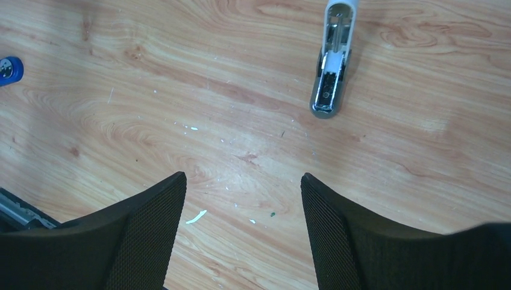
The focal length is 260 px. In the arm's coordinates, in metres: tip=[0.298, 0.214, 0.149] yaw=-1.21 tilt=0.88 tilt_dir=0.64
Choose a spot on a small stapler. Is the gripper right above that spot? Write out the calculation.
Small stapler: pixel (335, 15)
Going straight down, the gripper lands at: (287, 158)
Error right in the picture ≈ 0.049 m
Error up in the picture ≈ 0.113 m
Picture right, in the arm's axes = (cos(yaw), sin(yaw)) = (cos(-1.21), sin(-1.21)) = (0.353, -0.936)
Picture up, in the arm's axes = (-sin(yaw), cos(yaw)) = (0.936, 0.353)
Move = error right · picture right + error up · picture up = 0.049 · (0.353, -0.936) + 0.113 · (0.936, 0.353) = (0.123, -0.006) m
New position = tip + move = (0.298, 0.214) + (0.123, -0.006) = (0.421, 0.208) m
Distance to move = √(0.123² + (-0.006)²) = 0.123 m
Lined up (within 0.02 m)? 0.123 ≥ 0.02, so no
